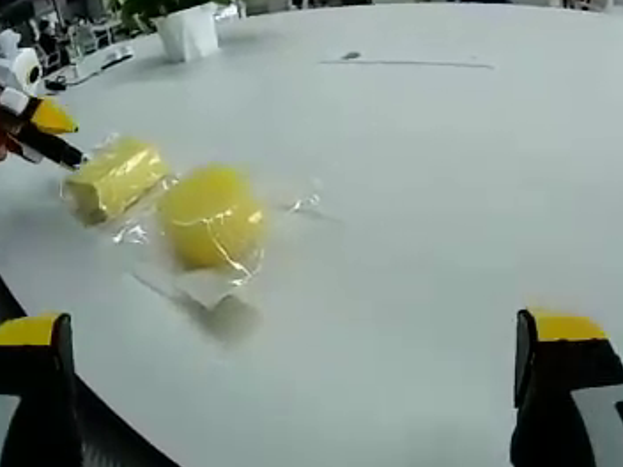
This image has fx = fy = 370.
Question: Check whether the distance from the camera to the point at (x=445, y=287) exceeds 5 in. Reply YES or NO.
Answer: YES

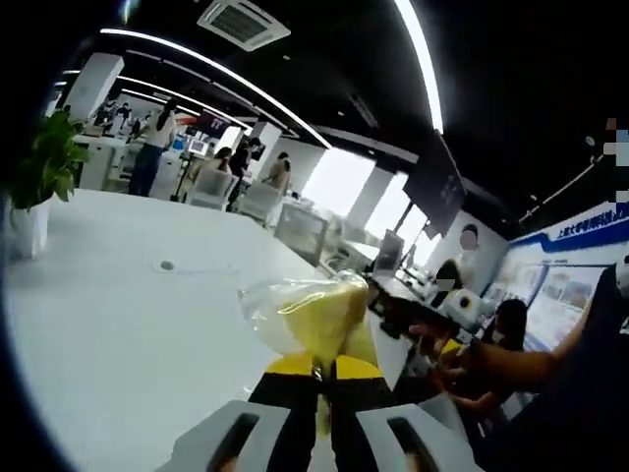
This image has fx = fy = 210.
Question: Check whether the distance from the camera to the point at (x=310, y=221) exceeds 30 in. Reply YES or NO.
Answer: YES

